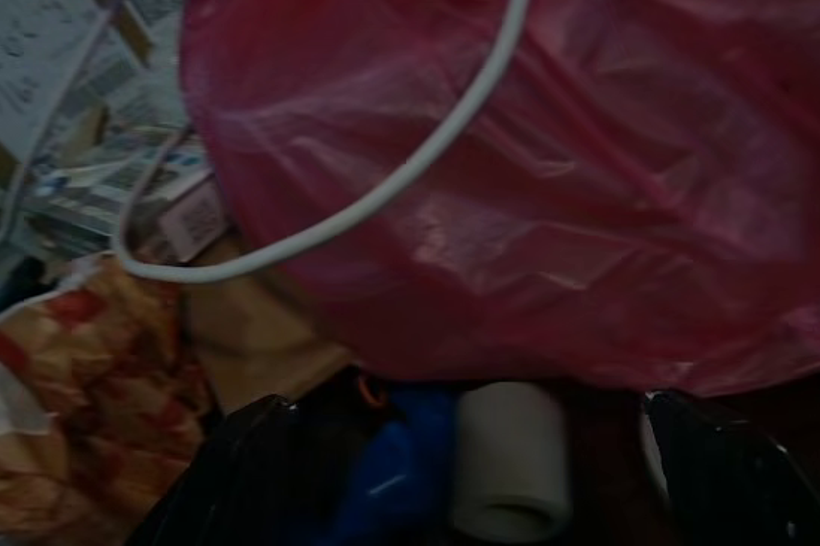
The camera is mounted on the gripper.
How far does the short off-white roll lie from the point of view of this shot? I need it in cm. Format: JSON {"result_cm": 15.8}
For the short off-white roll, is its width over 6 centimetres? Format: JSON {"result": false}
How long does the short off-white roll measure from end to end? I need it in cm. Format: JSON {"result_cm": 4.4}
